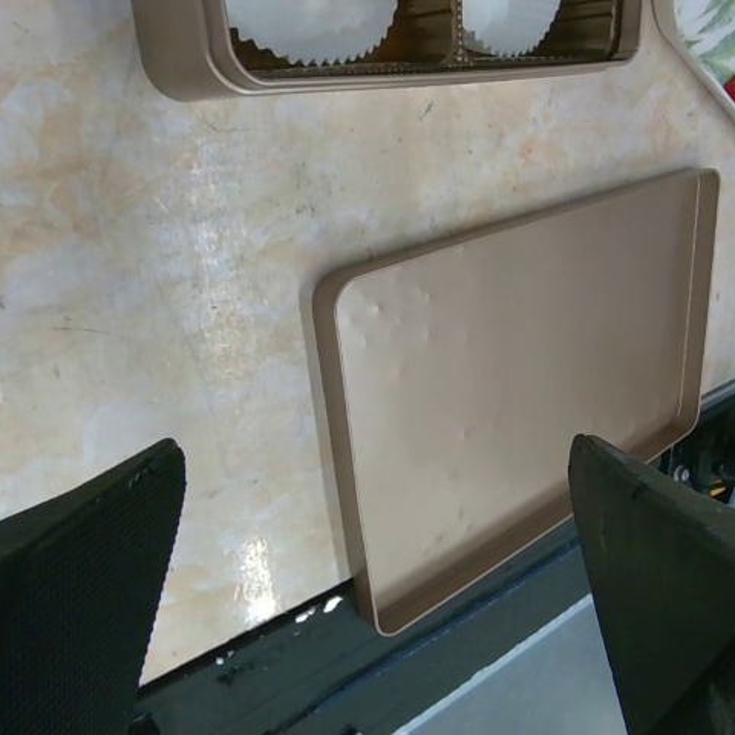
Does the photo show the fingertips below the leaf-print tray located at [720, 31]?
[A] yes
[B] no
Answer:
A
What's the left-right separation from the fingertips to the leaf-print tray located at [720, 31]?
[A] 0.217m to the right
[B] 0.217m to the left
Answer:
A
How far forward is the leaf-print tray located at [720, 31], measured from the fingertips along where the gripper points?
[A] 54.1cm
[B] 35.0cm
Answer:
B
